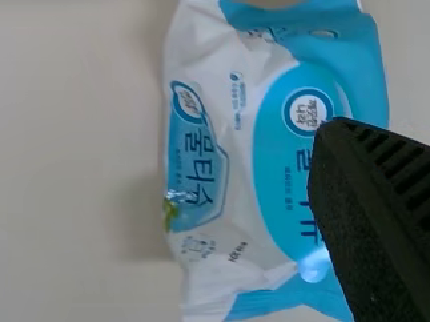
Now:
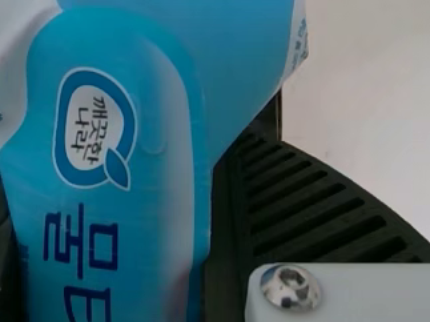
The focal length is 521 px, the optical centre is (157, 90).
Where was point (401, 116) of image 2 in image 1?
hidden
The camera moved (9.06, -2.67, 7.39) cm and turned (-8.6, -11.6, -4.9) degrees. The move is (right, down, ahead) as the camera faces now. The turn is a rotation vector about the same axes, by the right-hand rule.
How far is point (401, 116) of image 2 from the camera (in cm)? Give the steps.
In image 1: hidden, so can't triangulate
Depth by eye ≈ 16.2 cm
